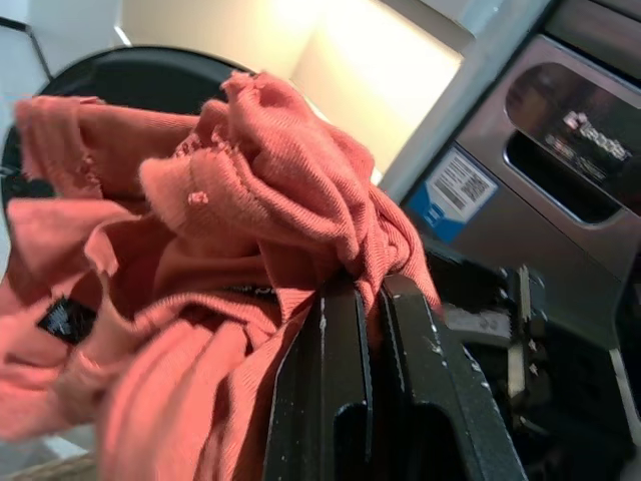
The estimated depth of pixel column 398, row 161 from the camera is 0.39 m.
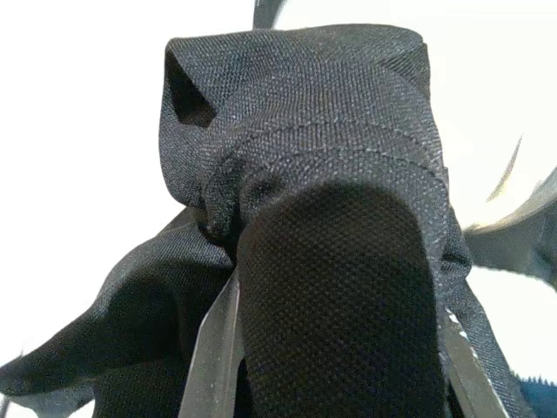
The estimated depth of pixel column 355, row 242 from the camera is 0.07 m.
